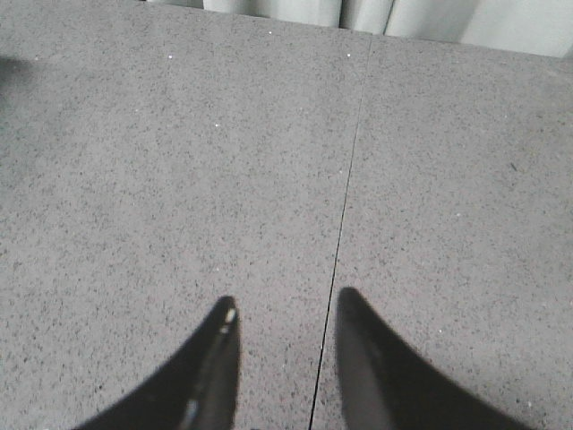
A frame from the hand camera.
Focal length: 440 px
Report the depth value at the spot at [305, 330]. 372 millimeters
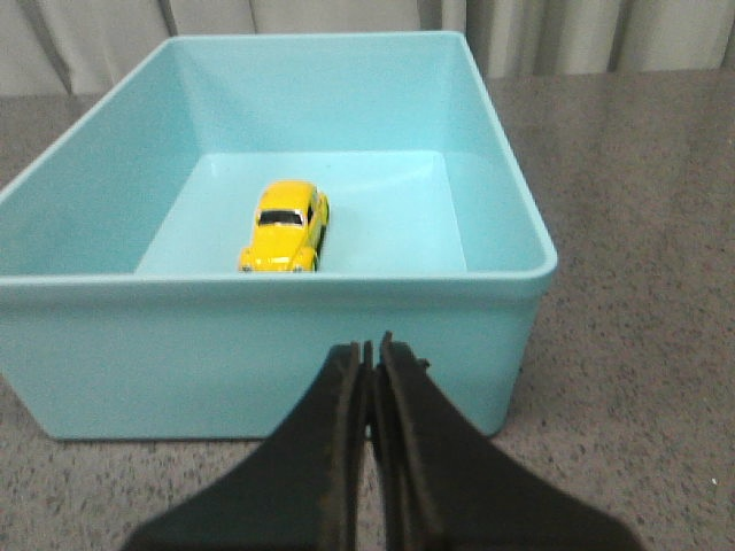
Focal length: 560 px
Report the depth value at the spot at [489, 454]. 75 millimeters
